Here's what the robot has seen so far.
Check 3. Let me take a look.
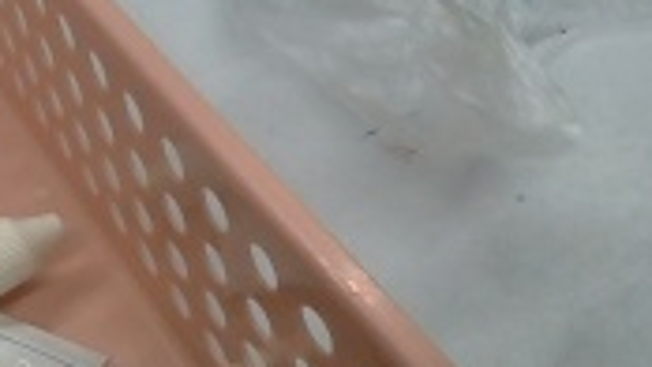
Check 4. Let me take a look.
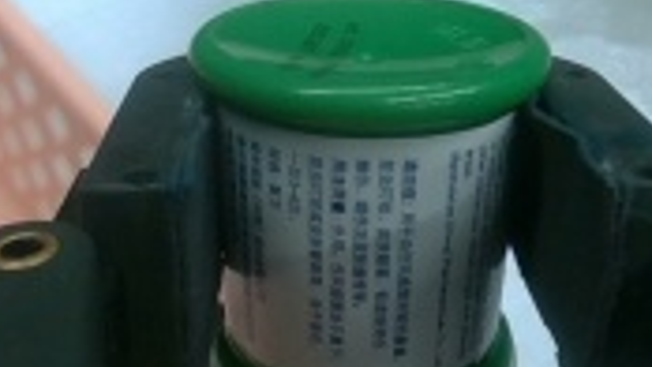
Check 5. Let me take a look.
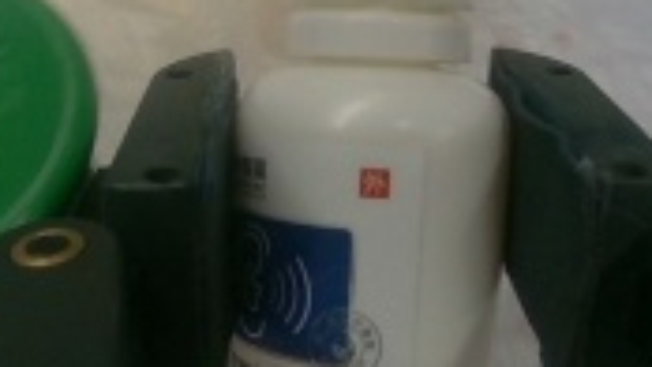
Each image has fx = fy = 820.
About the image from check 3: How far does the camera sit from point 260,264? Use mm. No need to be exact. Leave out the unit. 141
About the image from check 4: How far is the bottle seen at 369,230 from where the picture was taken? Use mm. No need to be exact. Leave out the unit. 82
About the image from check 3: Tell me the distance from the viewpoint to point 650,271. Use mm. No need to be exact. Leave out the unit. 229
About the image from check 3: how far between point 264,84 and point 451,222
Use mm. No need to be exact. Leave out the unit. 80
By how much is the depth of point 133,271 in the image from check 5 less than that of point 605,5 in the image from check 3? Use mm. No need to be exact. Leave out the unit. 229
